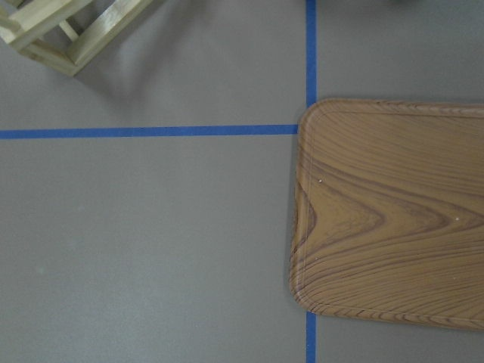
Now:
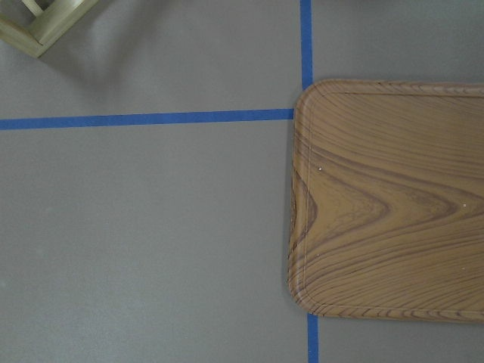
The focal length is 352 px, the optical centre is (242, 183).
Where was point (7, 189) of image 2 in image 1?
[47, 190]
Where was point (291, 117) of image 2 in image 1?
[295, 132]
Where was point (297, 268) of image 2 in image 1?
[297, 269]
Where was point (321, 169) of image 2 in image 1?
[321, 181]
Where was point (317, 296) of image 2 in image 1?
[314, 296]
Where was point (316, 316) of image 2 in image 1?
[314, 314]
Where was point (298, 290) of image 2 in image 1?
[297, 290]
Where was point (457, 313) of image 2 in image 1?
[446, 319]
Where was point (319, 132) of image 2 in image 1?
[320, 147]
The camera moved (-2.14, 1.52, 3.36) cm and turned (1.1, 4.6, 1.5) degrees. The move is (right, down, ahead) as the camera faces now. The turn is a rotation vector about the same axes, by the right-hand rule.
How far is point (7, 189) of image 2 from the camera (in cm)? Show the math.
In image 1: (47, 190)
Lens distortion: small
With the camera's turn undone = (47, 190) rotated by (-1.1, -4.6, -1.5) degrees = (8, 203)
Shift in y = 203 - 189 = 14 px
Pixels from centre = 203 - 183 = 20 px
Depth = (focal length * move down - pixels from centre * move ahead) / shift = (352 * 1.52 - 20 * 3.36) / 14 = (535.04 - 67.2) / 14 = 467.84 / 14 = 33.4 cm
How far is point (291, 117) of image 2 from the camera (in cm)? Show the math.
In image 1: (295, 132)
Lens distortion: small
With the camera's turn undone = (295, 132) rotated by (-1.1, -4.6, -1.5) degrees = (265, 138)
Shift in x = 265 - 291 = -26 px
Pixels from centre = 265 - 242 = 23 px
Depth = (focal length * move right - pixels from centre * move ahead) / shift = (352 * (-2.14) - 23 * 3.36) / (-26) = (-753.28 - 77.28) / (-26) = -830.56 / (-26) = 31.9 cm
